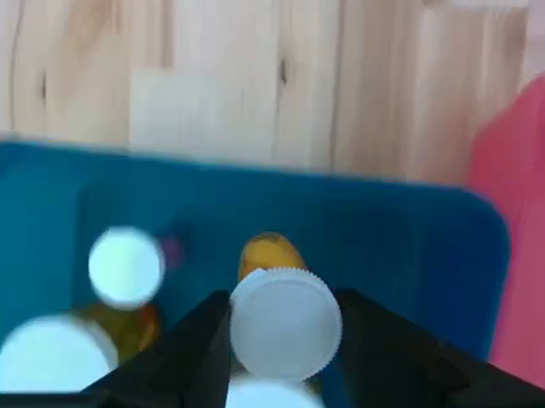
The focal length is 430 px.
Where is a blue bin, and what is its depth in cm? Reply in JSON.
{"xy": [13, 217], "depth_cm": 17.2}
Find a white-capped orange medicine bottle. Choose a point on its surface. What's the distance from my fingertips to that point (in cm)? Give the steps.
Where the fingertips would meet: pixel (281, 309), depth ~ 11.0 cm
White-capped orange medicine bottle: pixel (283, 320), depth ~ 9.6 cm
Ahead = object depth - fingertip depth = 9.6 - 11.0 = -1.4 cm
Right of the fingertips ~ -0.1 cm
Down from the fingertips ~ 0.0 cm
Straight-line distance = sqrt(ahead**2 + right**2 + down**2) = sqrt((-1.4)**2 + (-0.1)**2 + 0.0**2) = 1.4 cm
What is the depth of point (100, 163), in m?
0.146
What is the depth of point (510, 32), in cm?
18.2
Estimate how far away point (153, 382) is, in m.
0.061
